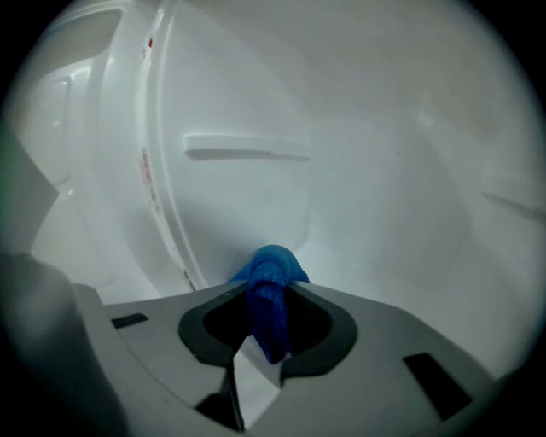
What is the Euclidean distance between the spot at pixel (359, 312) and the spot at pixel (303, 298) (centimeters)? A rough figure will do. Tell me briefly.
The spot at pixel (359, 312) and the spot at pixel (303, 298) are 4 centimeters apart.

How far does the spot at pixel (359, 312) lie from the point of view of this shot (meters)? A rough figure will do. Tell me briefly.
The range from the camera to the spot at pixel (359, 312) is 0.05 meters.

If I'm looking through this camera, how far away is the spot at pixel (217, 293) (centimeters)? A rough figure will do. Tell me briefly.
The spot at pixel (217, 293) is at a depth of 8 centimeters.

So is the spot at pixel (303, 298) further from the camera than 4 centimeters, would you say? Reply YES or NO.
YES

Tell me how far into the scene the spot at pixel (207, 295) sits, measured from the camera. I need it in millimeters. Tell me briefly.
From the viewpoint of this photo, the spot at pixel (207, 295) is 71 millimeters away.

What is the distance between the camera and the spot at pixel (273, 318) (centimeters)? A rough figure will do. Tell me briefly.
From the viewpoint of this photo, the spot at pixel (273, 318) is 8 centimeters away.

